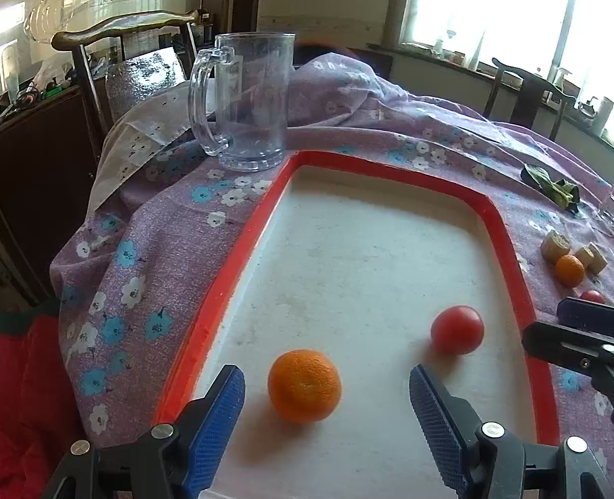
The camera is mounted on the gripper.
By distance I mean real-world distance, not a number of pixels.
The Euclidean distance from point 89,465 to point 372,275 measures 20.4 cm.
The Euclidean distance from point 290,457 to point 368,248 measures 16.5 cm.
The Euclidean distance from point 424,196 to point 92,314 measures 31.5 cm.
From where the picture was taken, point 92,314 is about 18.7 cm away.
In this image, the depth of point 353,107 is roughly 42.2 cm.
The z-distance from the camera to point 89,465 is 5.0 cm.
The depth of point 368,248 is 24.1 cm.
